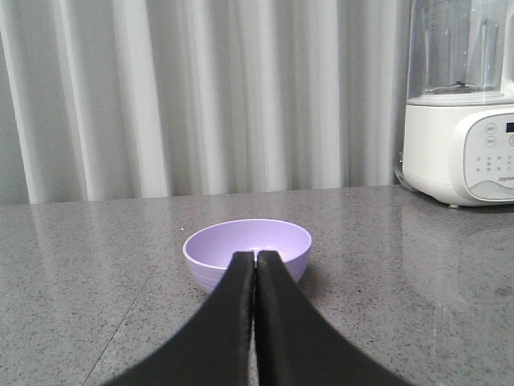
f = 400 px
> sideways offset the lavender bowl vs gripper
(in inches) Just the number. Use signs: + is right.
-2.1
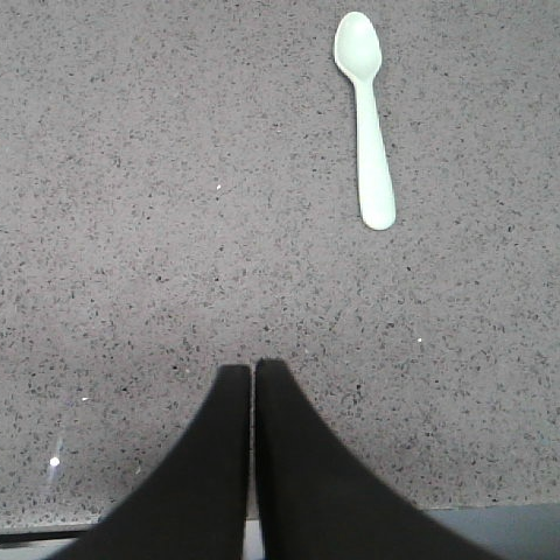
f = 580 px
> sideways offset the small pale mint-green plastic spoon vs gripper
(in inches) Just the number. Positive means right.
3.1
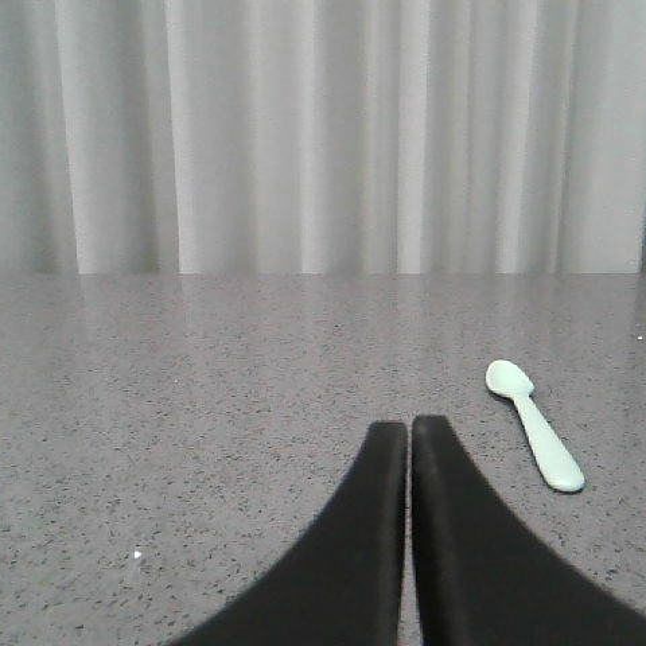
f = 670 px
> sideways offset the spoon vs gripper
(in inches) Just the number. Positive means right.
3.1
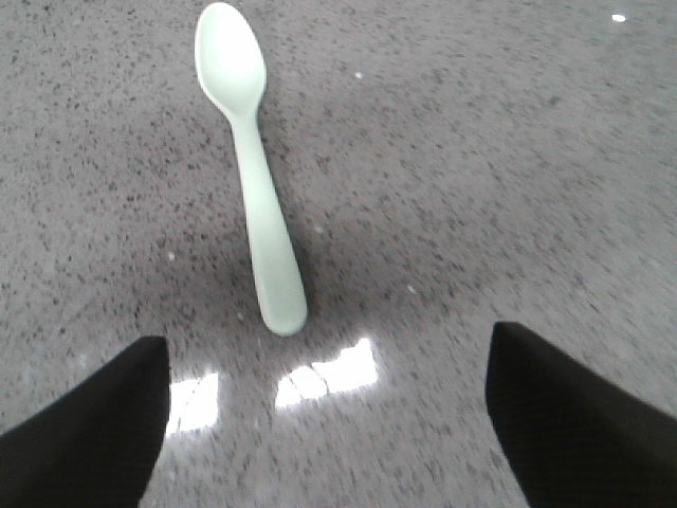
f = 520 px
> sideways offset the small pale mint-green plastic spoon vs gripper
(in inches) Just the number. Use signs: + is right.
-1.8
